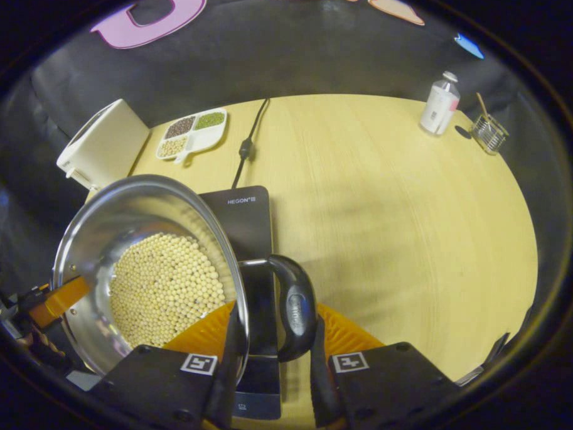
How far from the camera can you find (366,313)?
0.20m

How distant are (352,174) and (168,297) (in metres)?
0.31

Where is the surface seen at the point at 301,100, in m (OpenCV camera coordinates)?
(0.041, -0.307, 0.405)

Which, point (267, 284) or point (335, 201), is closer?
point (267, 284)

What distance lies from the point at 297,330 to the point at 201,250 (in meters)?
0.14

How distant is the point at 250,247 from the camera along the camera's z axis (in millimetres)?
205

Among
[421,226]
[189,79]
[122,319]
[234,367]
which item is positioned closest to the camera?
[234,367]

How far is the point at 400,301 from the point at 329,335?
171mm

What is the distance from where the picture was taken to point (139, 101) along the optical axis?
13.27 inches

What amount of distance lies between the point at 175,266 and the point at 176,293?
0.03 m

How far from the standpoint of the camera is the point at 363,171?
29.1 cm

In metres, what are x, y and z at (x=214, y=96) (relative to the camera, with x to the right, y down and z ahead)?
(-0.170, -0.338, 0.396)

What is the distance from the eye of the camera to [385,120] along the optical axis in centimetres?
35.3

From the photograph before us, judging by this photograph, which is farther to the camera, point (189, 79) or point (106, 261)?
point (189, 79)

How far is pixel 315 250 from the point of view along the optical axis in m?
0.24

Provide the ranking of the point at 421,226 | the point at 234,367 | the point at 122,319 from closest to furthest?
the point at 234,367
the point at 122,319
the point at 421,226

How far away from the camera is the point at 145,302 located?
0.17m

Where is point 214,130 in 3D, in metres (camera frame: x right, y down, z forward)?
(-0.138, -0.192, 0.347)

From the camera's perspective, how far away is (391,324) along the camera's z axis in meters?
0.19

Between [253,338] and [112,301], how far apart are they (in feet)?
0.67

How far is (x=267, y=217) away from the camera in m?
0.22

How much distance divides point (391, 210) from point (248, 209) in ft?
0.64
